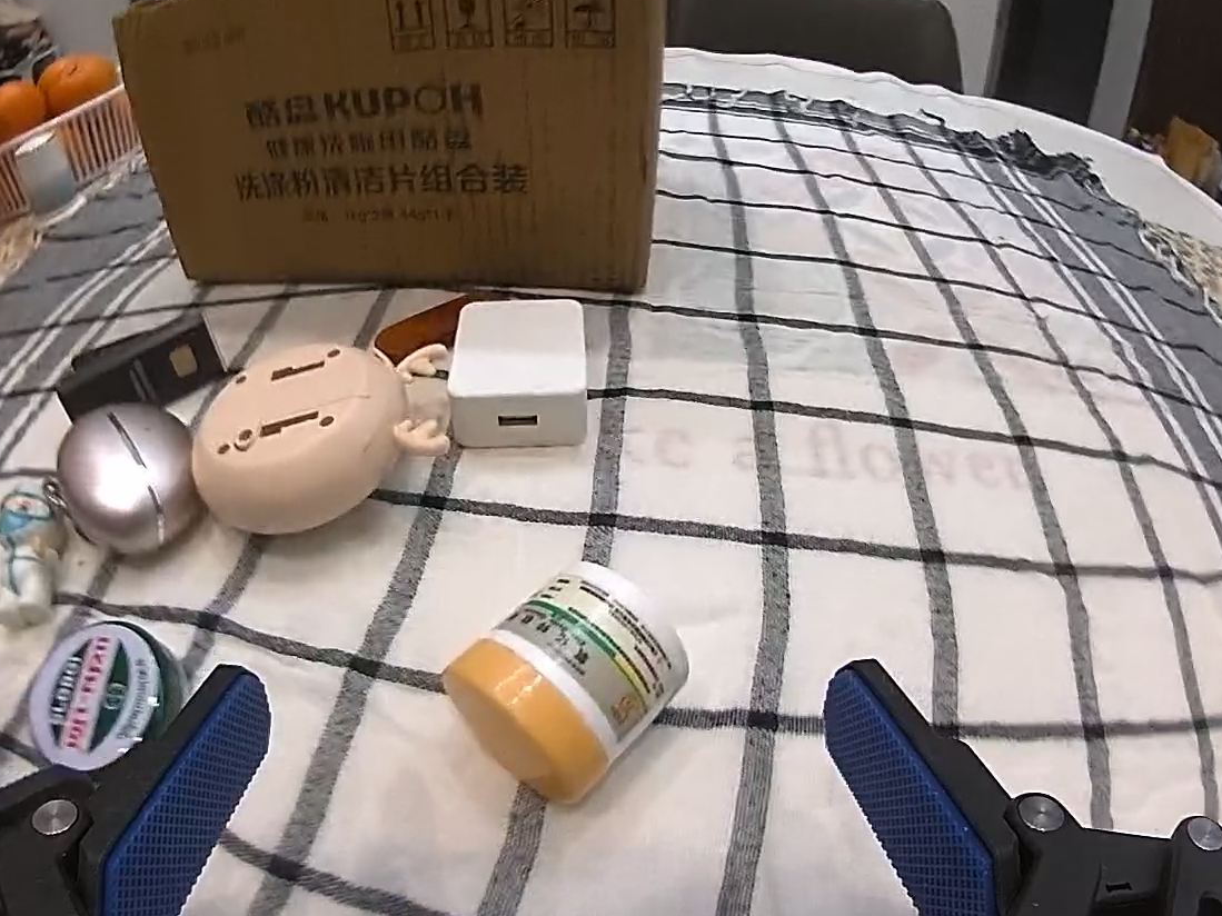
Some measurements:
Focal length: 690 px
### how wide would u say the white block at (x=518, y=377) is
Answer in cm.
4.3

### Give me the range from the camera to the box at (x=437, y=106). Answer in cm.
22.8

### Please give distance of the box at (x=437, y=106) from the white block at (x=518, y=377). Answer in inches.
4.4

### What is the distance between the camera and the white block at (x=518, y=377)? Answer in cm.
21.5

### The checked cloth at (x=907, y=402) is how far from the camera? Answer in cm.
23.3

